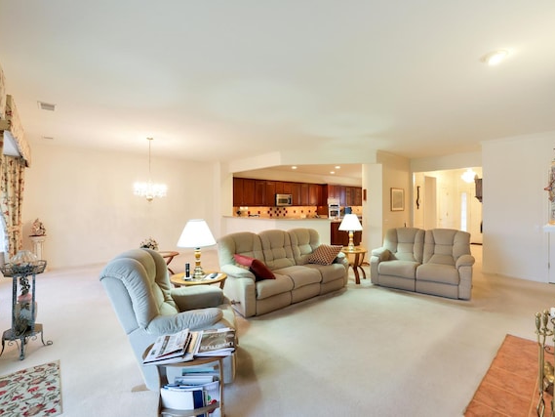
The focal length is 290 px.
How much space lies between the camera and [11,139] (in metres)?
4.14

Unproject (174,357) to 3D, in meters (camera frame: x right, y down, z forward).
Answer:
(-0.59, 0.85, 1.69)

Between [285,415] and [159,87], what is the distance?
3.15m

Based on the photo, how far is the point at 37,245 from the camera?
19.5ft

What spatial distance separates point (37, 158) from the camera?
615 centimetres

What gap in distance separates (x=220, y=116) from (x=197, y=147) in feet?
7.86

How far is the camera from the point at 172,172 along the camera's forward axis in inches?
309

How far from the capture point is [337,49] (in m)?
2.33

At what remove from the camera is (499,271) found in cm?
546

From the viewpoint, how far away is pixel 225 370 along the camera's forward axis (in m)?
2.21

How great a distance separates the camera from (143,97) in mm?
3385

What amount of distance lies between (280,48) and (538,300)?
15.8 ft

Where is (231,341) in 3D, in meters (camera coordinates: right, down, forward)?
(-0.28, 0.82, 1.83)

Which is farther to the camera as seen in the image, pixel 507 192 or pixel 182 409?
pixel 507 192

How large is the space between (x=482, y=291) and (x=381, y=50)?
4112 mm

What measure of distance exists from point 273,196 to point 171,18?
290 inches

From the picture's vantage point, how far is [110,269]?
210 cm

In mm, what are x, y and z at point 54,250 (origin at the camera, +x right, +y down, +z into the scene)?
(-4679, 881, 6331)

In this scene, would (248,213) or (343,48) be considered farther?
(248,213)

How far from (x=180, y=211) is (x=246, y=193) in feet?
6.36

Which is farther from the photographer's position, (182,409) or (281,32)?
(281,32)

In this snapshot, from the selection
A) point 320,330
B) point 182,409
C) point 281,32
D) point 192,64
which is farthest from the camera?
point 320,330

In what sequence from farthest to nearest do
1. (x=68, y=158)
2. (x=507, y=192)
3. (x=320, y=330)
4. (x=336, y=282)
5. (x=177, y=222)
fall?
(x=177, y=222) > (x=68, y=158) > (x=507, y=192) > (x=336, y=282) > (x=320, y=330)
